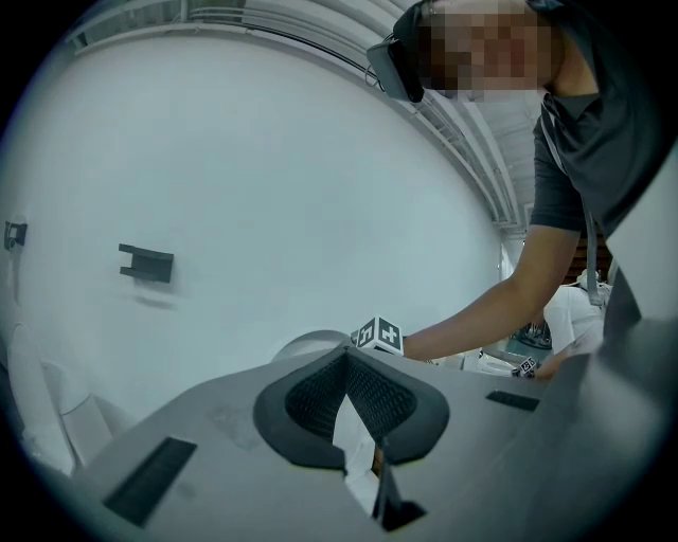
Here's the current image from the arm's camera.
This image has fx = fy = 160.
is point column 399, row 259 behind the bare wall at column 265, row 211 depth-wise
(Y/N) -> Y
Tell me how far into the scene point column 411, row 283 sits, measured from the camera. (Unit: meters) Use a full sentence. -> The camera sees point column 411, row 283 at a depth of 0.908 meters.
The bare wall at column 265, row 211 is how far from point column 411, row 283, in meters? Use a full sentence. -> The 3D distance between point column 411, row 283 and the bare wall at column 265, row 211 comes to 0.843 meters.
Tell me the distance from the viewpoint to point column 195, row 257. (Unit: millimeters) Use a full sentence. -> Measured from the camera, point column 195, row 257 is 418 millimeters away.
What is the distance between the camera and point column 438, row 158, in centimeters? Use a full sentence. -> The estimated depth of point column 438, row 158 from the camera is 117.0 centimeters.
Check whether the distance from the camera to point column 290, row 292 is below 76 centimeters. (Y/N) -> Y
